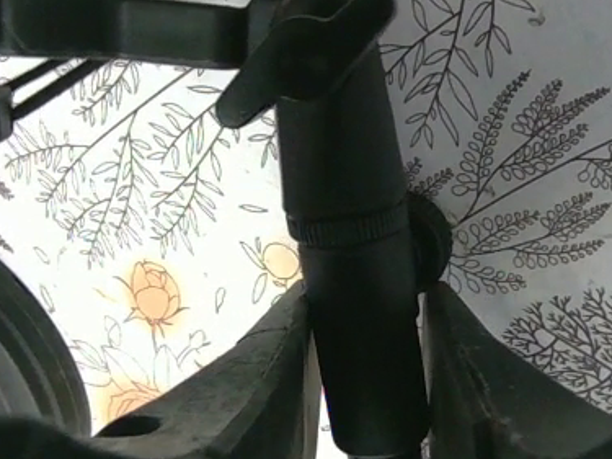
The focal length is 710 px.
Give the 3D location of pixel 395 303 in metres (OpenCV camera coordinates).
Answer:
(0.015, 0.012, 0.119)

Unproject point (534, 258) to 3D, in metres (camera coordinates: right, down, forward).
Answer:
(0.046, 0.006, 0.137)

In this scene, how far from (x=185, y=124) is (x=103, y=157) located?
0.03 meters

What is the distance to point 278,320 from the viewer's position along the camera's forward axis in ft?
0.39

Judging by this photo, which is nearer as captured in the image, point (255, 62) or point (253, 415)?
point (253, 415)

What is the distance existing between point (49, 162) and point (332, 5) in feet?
0.37

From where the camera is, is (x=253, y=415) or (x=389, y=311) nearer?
(x=253, y=415)

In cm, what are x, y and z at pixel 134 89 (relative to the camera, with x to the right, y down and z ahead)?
(-3.9, -3.3, 16.7)

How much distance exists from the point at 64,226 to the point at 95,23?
10.3 cm

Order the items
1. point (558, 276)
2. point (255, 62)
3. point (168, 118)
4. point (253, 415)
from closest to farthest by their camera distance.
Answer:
1. point (253, 415)
2. point (255, 62)
3. point (558, 276)
4. point (168, 118)

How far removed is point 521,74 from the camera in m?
0.12

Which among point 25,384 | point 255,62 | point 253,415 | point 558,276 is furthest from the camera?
point 25,384

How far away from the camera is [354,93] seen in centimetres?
10.6

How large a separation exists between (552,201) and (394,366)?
4.4 cm

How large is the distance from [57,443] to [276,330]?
7.6 centimetres

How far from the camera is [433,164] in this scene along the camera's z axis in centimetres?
13.9

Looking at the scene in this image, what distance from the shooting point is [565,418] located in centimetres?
7.4

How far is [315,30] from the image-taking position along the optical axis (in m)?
0.10

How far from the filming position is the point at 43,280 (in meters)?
0.21

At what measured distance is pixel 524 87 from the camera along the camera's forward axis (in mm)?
124

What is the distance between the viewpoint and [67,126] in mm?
183

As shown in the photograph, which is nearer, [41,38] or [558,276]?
[41,38]

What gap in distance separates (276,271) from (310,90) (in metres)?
0.08
